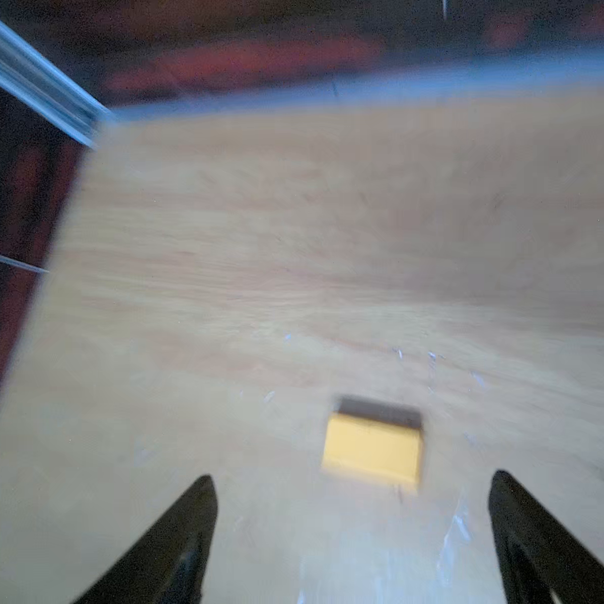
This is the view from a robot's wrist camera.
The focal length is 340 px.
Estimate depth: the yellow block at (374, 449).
Roughly 8.7 inches

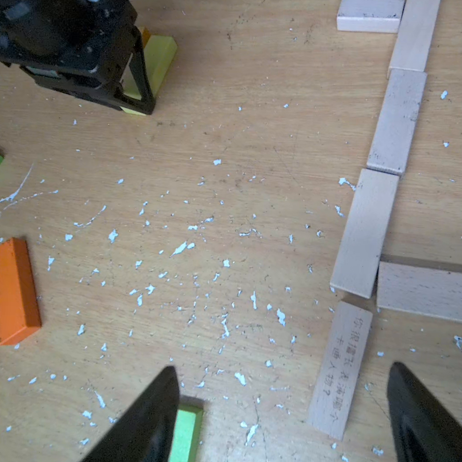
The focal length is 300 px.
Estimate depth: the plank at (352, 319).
Roughly 8.0 inches

